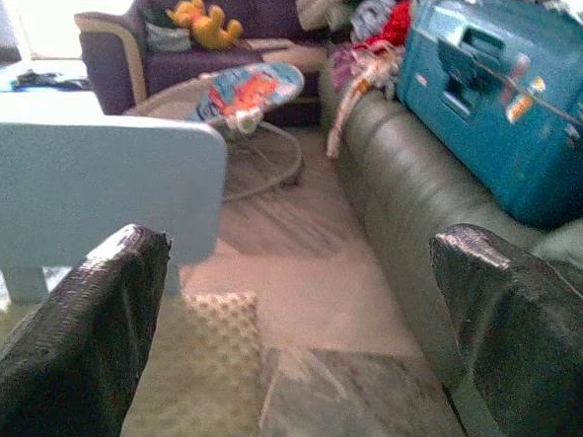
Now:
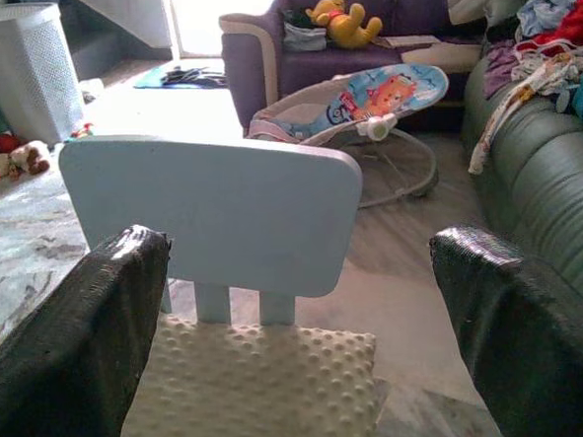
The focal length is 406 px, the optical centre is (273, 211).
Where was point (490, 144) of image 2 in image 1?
[342, 130]
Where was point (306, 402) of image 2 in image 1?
[198, 356]
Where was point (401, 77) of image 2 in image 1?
[263, 75]
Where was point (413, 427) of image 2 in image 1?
[303, 382]
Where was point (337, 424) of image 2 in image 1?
[228, 368]
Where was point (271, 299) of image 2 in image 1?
hidden
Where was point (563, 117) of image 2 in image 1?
[391, 104]
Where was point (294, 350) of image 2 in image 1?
[183, 315]
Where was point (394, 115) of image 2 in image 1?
[259, 109]
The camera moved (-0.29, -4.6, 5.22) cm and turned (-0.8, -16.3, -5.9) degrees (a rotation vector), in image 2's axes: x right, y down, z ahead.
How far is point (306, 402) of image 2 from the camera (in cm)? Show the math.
In image 1: (198, 356)
Lens distortion: small
With the camera's turn undone = (198, 356) rotated by (0.8, 16.3, 5.9) degrees = (300, 345)
Disparity in y = 345 − 402 = -57 px
Pixels from centre = 345 − 211 = 134 px
Depth = (focal length × move down − pixels from centre × move ahead) ÷ disparity = (406 × (-4.6) − 134 × 5.22) ÷ (-57) = (-1867.6 − 699.48) ÷ (-57) = -2567.08 ÷ (-57) = 45.0 cm
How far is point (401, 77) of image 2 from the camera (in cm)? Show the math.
In image 1: (263, 75)
Lens distortion: small
With the camera's turn undone = (263, 75) rotated by (0.8, 16.3, 5.9) degrees = (396, 69)
Disparity in y = 69 − 77 = -8 px, too small to triangulate
Estimated depth ≈ 145.5 cm
